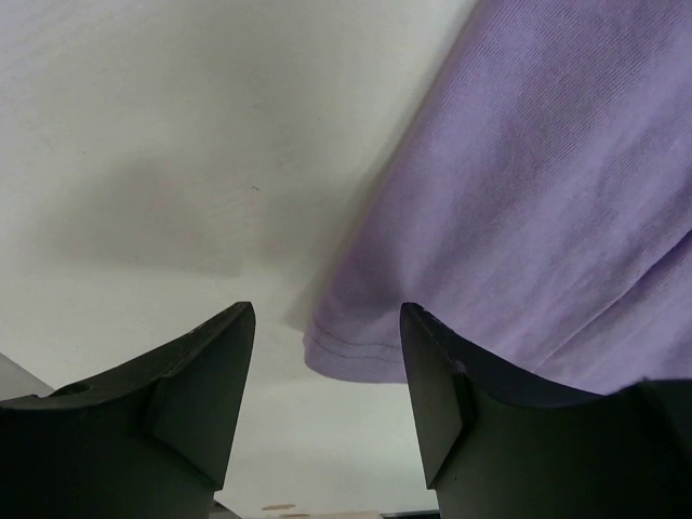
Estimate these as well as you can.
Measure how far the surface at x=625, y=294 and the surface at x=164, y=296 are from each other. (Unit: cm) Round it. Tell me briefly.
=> The distance separating the surface at x=625, y=294 and the surface at x=164, y=296 is roughly 18 cm.
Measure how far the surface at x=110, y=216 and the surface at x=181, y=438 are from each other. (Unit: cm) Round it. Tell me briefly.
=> The distance separating the surface at x=110, y=216 and the surface at x=181, y=438 is roughly 10 cm.
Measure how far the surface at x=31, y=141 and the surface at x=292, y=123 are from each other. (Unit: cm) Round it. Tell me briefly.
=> The distance separating the surface at x=31, y=141 and the surface at x=292, y=123 is roughly 8 cm.
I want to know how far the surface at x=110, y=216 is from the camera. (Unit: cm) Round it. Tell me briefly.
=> Seen from the camera, the surface at x=110, y=216 lies at a depth of 15 cm.
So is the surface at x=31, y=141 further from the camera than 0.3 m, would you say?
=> No.
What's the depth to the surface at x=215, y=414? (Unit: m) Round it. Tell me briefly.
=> The z-distance from the camera to the surface at x=215, y=414 is 0.11 m.
